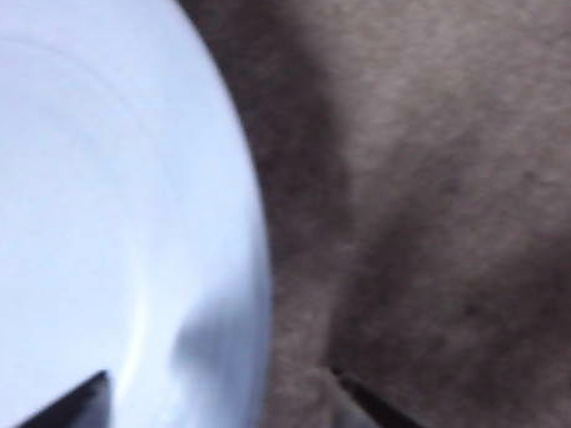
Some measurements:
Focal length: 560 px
Prompt: Please state the horizontal and vertical adjustment that aligns the gripper's axis with the plate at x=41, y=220. [meters] Tell me briefly.
Response: 0.053 m left and 0.029 m up.

Prompt: How far forward must the end effector still travel before its fingertips draw level with the plate, in meters? Tell me briefly.
Response: Still 0.040 m.

